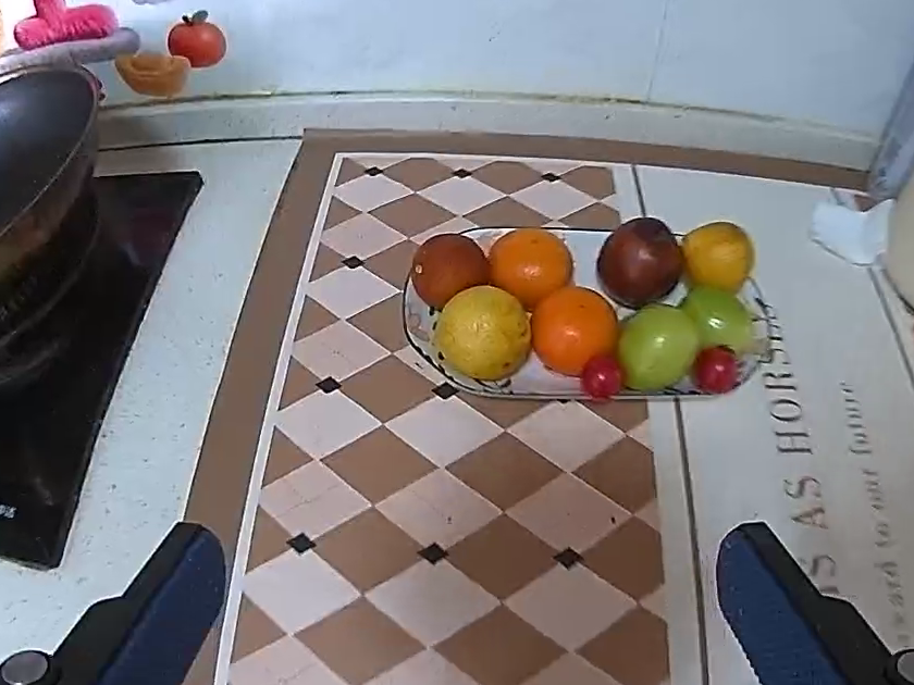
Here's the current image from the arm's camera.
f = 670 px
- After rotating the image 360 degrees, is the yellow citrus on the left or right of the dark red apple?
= left
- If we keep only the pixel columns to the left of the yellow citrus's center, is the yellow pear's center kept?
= no
